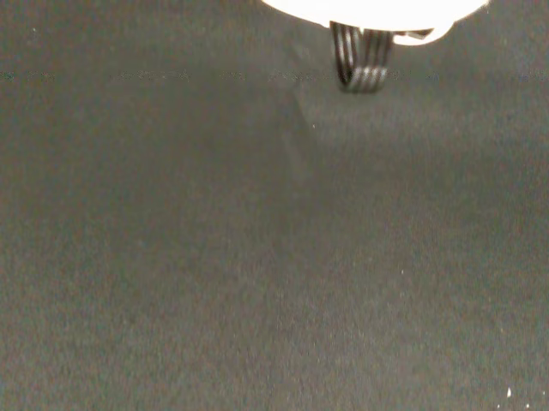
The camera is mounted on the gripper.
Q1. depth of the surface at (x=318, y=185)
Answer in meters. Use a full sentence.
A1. From the viewpoint of this photo, the surface at (x=318, y=185) is 0.234 meters away.

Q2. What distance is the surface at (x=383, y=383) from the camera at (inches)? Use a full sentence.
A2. From the viewpoint of this photo, the surface at (x=383, y=383) is 9.1 inches away.

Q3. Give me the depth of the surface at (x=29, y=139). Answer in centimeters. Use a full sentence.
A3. Relative to the camera, the surface at (x=29, y=139) sits at a depth of 25.2 centimeters.

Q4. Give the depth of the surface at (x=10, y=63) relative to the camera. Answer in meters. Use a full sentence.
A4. The surface at (x=10, y=63) appears at a camera distance of 0.253 meters.

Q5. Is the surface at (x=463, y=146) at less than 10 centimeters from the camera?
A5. No.

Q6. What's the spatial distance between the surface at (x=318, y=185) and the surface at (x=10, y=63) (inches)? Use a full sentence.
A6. The 3D distance between the surface at (x=318, y=185) and the surface at (x=10, y=63) comes to 6.2 inches.

